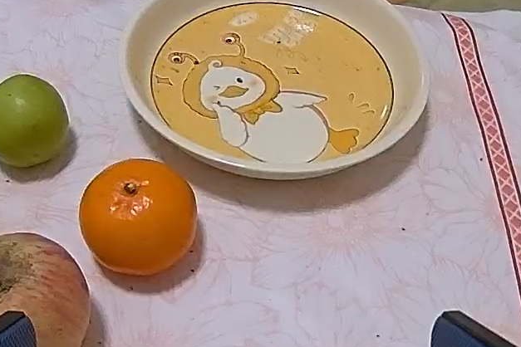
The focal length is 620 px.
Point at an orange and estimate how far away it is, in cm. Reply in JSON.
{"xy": [138, 212], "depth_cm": 29.8}
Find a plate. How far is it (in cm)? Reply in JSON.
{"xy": [267, 70], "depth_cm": 41.4}
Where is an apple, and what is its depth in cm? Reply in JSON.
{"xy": [13, 272], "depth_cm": 25.7}
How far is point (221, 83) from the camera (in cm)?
40.5
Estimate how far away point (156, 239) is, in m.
0.299
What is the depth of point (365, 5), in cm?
42.9
